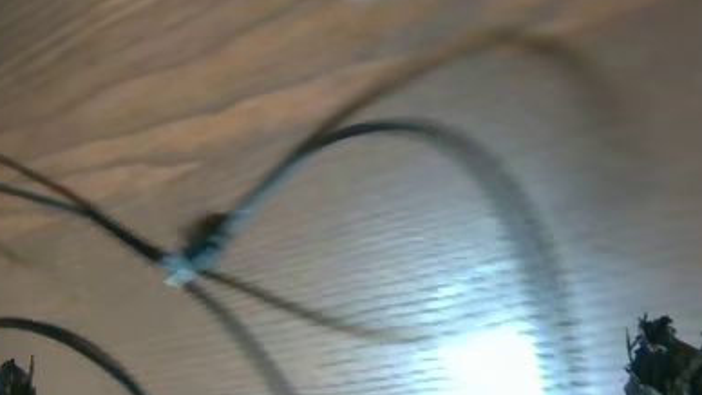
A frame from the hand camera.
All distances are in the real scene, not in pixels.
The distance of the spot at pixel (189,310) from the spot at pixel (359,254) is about 10.4 cm.
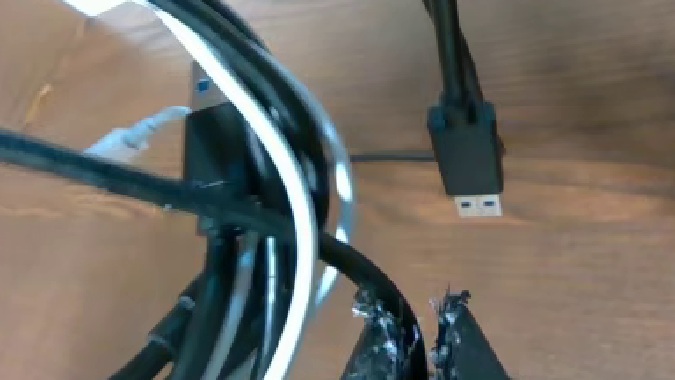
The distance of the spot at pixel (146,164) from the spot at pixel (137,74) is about 17.7 cm.
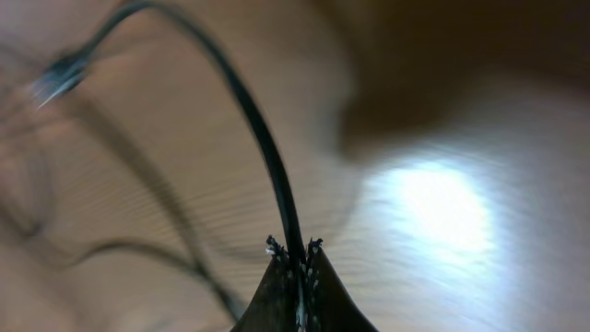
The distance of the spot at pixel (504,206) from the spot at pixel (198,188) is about 13.9 cm.
